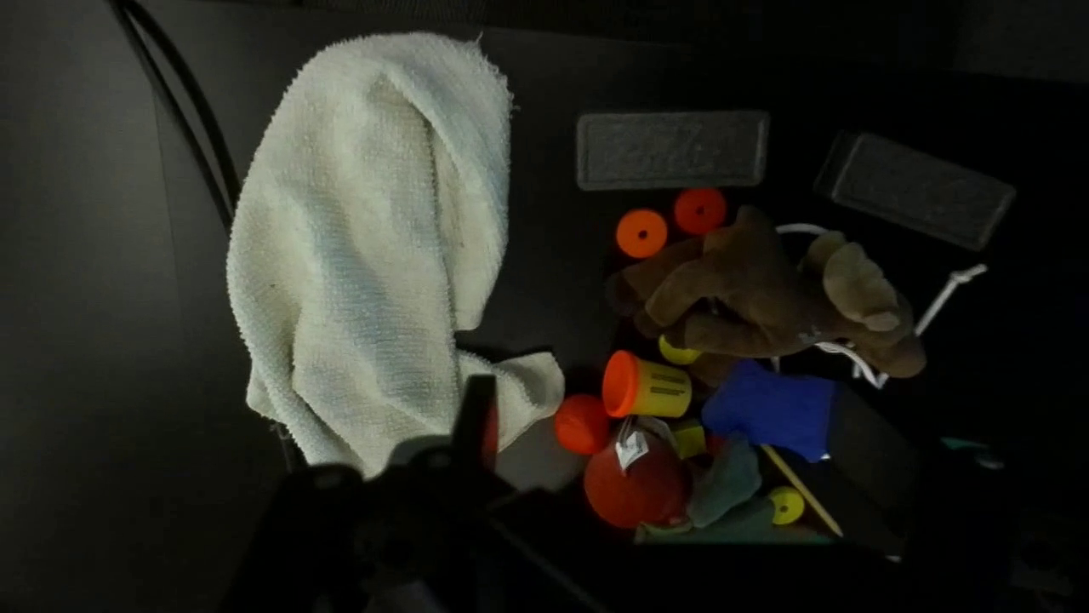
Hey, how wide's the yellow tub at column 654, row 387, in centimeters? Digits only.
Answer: 4
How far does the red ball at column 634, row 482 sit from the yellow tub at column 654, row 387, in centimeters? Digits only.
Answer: 7
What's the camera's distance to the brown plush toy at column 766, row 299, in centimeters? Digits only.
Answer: 39
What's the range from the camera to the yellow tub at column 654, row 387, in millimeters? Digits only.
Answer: 452
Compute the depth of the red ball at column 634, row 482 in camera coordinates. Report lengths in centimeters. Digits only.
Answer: 46
